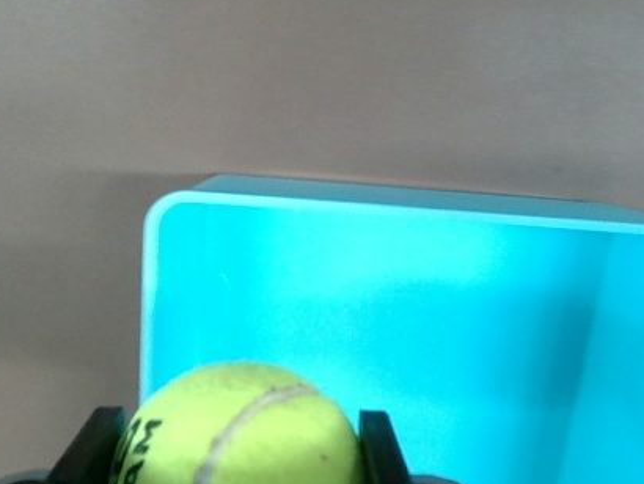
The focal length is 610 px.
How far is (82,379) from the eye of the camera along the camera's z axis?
13.04 inches

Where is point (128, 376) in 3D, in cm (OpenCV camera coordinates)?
(-10.8, 7.4, 33.3)

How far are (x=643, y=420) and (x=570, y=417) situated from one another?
6.0cm

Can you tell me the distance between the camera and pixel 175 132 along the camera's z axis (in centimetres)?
30.1

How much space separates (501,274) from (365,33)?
144 mm

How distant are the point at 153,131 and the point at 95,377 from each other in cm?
14.1

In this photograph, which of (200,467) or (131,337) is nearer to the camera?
(200,467)

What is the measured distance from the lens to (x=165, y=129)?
0.300 metres

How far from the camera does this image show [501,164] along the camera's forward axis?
1.054ft

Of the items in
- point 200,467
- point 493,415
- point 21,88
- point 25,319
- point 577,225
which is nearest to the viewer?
point 200,467

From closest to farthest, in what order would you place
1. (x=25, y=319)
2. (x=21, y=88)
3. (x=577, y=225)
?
(x=577, y=225)
(x=21, y=88)
(x=25, y=319)

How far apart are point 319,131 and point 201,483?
0.207 meters

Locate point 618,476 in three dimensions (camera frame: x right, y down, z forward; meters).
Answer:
(0.147, 0.117, 0.315)

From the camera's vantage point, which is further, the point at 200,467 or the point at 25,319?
the point at 25,319

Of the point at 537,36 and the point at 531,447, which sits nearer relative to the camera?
the point at 537,36

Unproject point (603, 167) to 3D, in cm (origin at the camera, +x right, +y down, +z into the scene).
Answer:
(14.8, -4.0, 32.7)

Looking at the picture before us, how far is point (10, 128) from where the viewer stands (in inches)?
11.51

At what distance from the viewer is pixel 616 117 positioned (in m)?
0.320

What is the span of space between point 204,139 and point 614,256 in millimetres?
223

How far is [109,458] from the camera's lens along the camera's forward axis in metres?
0.141

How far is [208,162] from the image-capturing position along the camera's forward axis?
0.306m

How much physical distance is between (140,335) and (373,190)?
5.85 inches

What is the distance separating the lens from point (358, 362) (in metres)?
0.337
